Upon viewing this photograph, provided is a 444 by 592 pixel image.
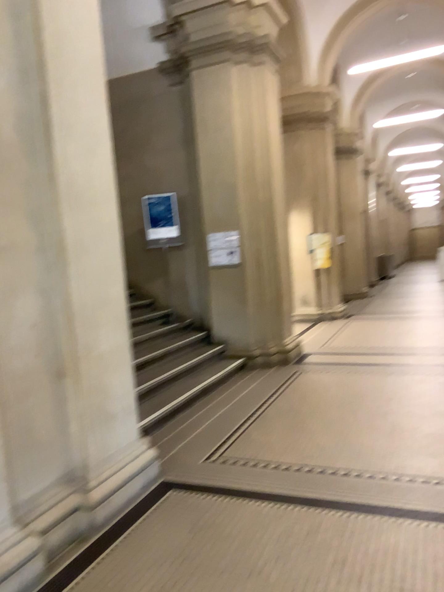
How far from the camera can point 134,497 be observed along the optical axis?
3.07m

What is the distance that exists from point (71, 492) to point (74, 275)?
4.05ft

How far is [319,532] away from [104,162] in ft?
8.19

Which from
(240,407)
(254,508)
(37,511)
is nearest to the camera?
(37,511)

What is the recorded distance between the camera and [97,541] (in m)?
2.68

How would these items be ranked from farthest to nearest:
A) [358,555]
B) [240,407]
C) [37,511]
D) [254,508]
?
[240,407] > [254,508] > [37,511] > [358,555]

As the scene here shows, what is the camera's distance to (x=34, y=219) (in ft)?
8.69

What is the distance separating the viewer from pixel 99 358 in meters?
3.01

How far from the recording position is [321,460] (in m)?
3.48

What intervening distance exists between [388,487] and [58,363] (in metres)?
2.11

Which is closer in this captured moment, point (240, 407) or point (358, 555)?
point (358, 555)

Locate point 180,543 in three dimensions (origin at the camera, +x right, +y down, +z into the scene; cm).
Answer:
(-22, 131, 258)

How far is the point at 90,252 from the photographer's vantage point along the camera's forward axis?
2.97 meters

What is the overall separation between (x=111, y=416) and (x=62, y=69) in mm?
2083

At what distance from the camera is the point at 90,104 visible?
3004mm

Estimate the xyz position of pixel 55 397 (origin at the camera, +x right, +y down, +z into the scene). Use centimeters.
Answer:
(-94, 58, 276)

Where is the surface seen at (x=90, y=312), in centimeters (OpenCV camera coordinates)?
(-80, 11, 294)

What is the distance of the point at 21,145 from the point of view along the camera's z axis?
2.58 meters

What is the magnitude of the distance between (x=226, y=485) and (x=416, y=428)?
167 centimetres

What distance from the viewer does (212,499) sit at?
3.05 meters

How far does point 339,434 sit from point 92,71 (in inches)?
125

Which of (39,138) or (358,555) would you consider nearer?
(358,555)
